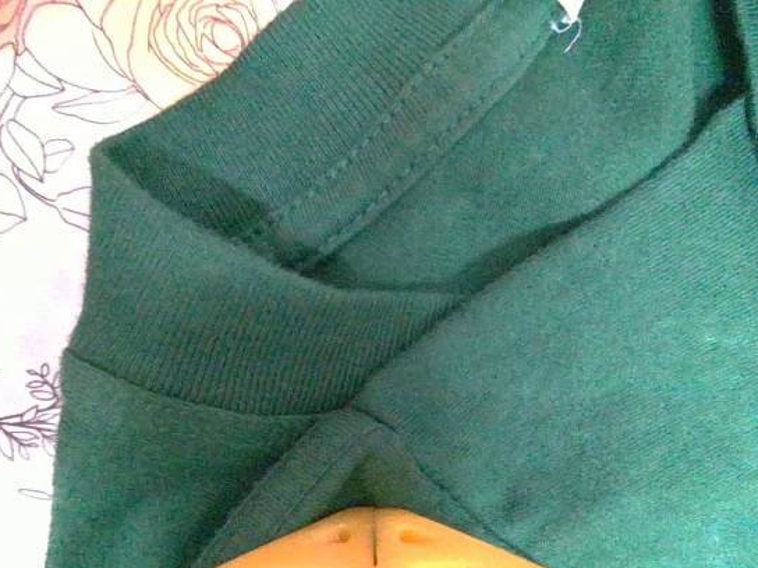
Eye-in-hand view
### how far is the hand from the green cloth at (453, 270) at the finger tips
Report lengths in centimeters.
4.7

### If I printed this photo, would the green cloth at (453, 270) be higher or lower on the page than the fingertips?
higher

